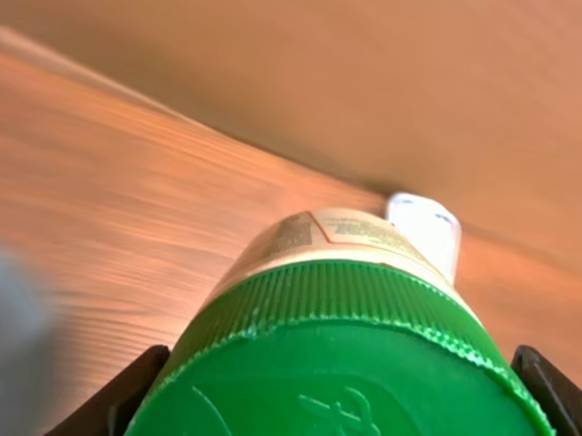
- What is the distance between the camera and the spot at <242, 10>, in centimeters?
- 46.9 cm
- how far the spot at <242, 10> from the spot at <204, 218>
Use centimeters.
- 24.3 cm
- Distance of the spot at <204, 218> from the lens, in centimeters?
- 55.3 cm
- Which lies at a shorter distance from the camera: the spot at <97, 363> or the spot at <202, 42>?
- the spot at <97, 363>
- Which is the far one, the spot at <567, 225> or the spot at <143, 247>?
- the spot at <567, 225>
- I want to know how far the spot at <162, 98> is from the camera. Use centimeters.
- 60.7 cm
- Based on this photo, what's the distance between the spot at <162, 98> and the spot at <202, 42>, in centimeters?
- 11.9 cm
